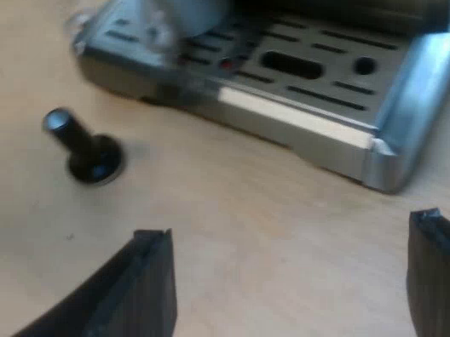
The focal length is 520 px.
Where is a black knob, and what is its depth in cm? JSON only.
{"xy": [97, 158], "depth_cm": 45.0}
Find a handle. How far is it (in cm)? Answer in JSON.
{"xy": [158, 34], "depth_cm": 41.2}
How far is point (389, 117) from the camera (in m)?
0.375
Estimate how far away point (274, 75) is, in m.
0.416
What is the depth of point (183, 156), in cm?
45.6
